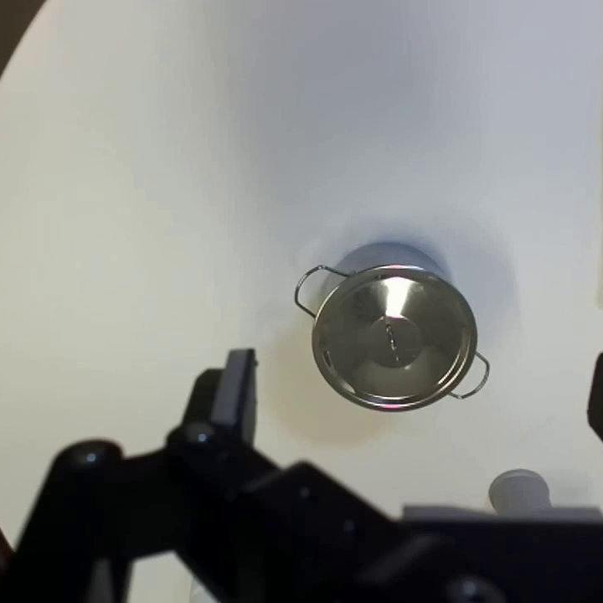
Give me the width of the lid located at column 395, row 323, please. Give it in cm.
about 9.6 cm

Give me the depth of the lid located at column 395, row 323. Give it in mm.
about 362 mm

